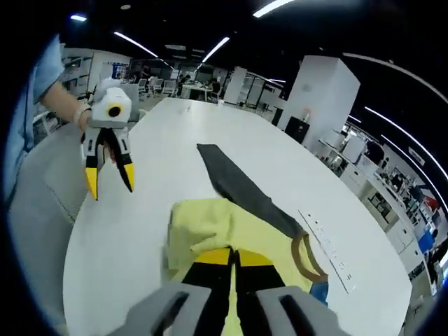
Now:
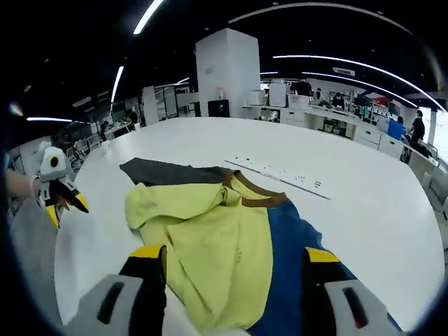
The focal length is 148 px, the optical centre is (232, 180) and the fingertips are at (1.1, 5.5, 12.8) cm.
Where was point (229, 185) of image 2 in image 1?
[297, 245]
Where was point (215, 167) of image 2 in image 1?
[292, 219]
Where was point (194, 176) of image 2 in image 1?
[272, 215]
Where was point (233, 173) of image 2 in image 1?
[304, 235]
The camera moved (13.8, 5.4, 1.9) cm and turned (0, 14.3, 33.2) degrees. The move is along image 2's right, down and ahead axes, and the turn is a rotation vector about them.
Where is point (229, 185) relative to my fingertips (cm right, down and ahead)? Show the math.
In image 1: (297, 245)
Lens distortion: too large to triangulate
Depth ≈ 29.8 cm
Right of the camera ≈ -0.4 cm
Down from the camera ≈ 1.0 cm
From the fingertips = (right, down, depth) - fingertips = (-0.4, 1.0, 29.8) - (1.1, 5.5, 12.8) = (-1.5, -4.5, 17.0) cm
Is that point where the fingertips would close? no
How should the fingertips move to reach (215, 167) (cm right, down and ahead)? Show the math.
In image 1: (292, 219)
Lens distortion: too large to triangulate
Depth ≈ 35.7 cm
Right of the camera ≈ -3.9 cm
Down from the camera ≈ -3.0 cm
From the fingertips = (right, down, depth) - fingertips = (-3.9, -3.0, 35.7) - (1.1, 5.5, 12.8) = (-5.0, -8.5, 22.9) cm
Is that point where the fingertips would close? no
